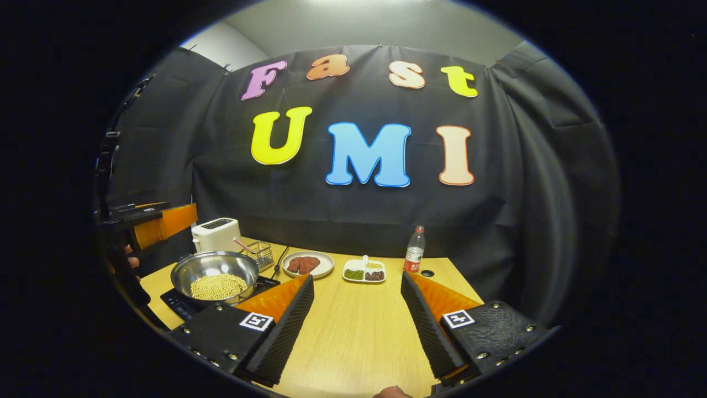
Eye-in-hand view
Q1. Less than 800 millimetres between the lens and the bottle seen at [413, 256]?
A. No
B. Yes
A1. B

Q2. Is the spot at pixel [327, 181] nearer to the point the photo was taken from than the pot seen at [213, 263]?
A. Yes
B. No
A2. B

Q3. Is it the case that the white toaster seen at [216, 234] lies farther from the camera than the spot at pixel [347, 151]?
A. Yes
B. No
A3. B

